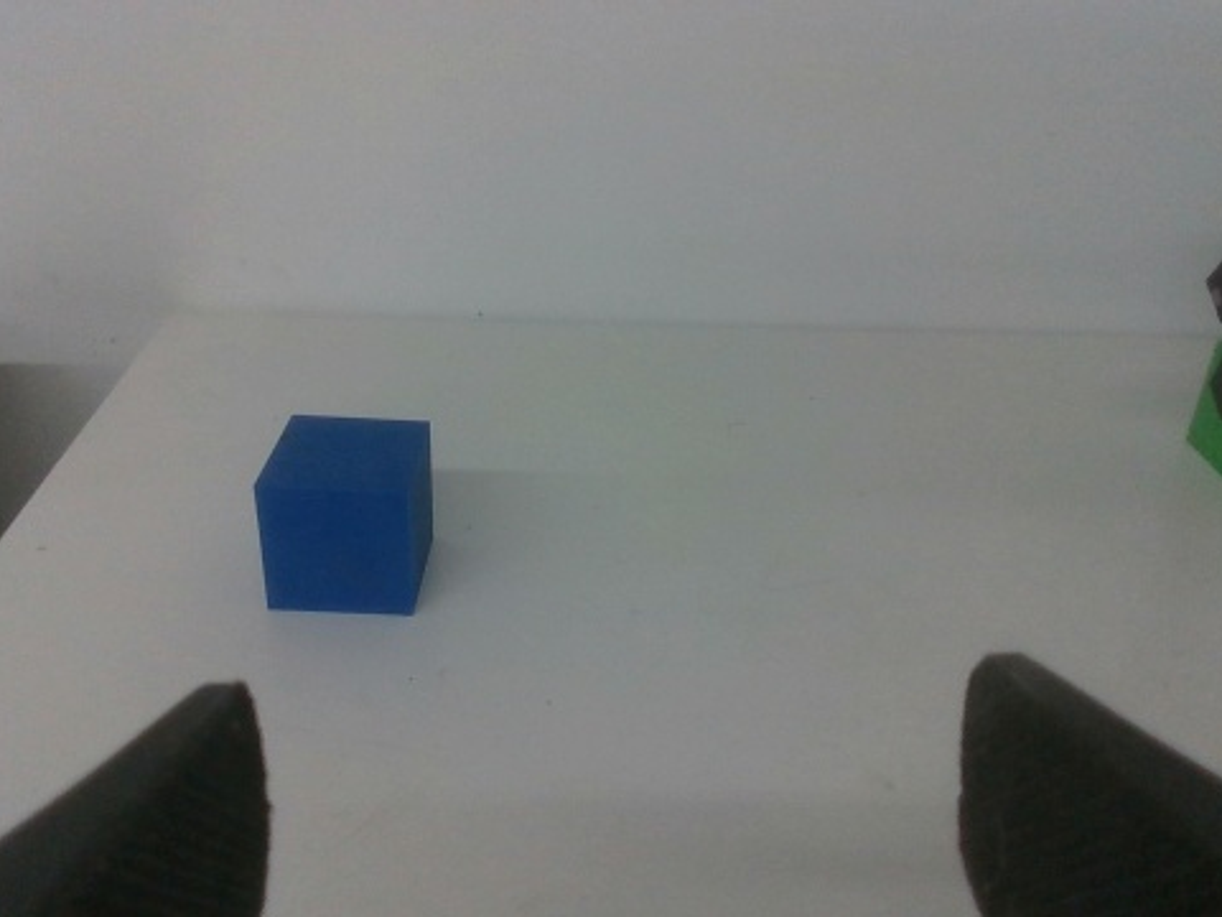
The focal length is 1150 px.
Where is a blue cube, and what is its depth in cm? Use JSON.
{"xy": [344, 482], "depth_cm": 38.3}
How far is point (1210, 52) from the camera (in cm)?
57.8
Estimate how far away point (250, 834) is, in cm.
11.3
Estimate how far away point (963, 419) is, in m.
0.56
